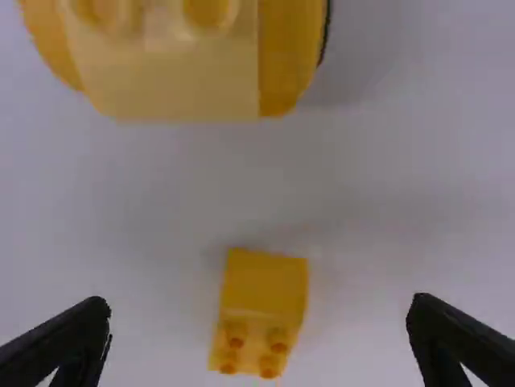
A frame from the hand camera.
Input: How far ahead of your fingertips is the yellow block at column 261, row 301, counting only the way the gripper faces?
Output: 1.3 cm
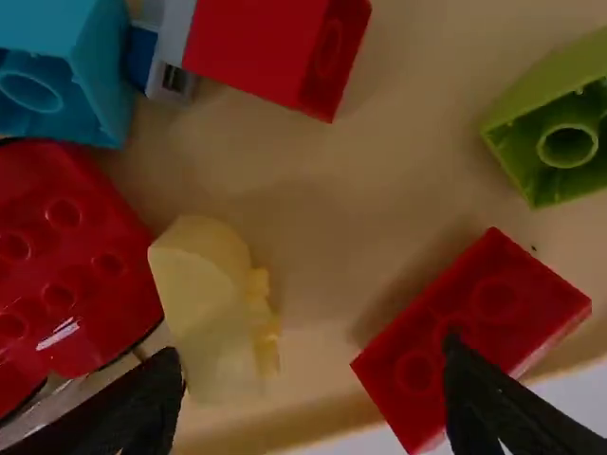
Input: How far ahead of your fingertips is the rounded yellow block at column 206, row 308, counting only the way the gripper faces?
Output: 0.5 cm
